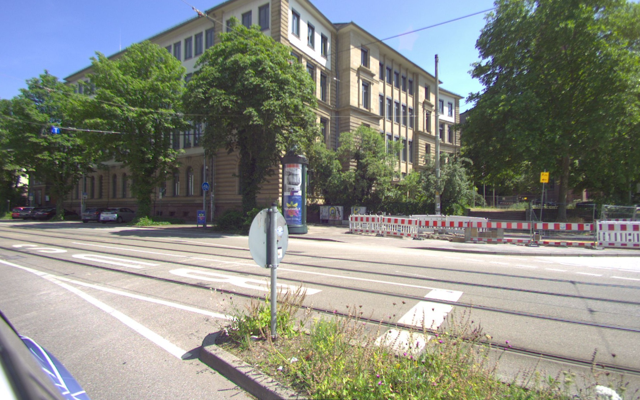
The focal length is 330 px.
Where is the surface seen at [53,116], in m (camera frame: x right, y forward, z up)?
(-26.78, 34.03, 8.16)

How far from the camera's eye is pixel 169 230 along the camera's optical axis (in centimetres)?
2356

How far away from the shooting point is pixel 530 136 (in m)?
24.2

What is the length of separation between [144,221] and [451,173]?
23556 millimetres

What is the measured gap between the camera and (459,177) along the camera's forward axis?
22.7 metres

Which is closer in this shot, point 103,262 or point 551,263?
point 103,262

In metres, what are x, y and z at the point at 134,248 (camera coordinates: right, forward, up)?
(-6.86, 12.64, -1.83)

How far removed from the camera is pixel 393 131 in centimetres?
4083

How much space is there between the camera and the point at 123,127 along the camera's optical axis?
2638 cm

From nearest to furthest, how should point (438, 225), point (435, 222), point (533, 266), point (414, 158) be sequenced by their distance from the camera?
point (533, 266) → point (438, 225) → point (435, 222) → point (414, 158)

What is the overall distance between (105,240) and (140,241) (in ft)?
6.59

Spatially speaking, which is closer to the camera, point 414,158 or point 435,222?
point 435,222

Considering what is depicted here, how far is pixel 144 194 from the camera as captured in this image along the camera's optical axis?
88.6 ft

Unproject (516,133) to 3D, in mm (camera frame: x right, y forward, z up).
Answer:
(14915, 24607, 4737)

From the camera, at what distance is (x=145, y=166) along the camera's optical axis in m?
26.0

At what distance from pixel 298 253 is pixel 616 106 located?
925 inches

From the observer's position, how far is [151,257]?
10.3 m

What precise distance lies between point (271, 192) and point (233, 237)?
27.7ft

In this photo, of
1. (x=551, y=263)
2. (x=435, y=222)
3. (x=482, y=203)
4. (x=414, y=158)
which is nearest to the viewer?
(x=551, y=263)

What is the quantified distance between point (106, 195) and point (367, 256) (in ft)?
136

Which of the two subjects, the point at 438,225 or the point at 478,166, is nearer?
the point at 438,225

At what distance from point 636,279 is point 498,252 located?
4.84m

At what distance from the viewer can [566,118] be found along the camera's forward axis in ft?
81.5
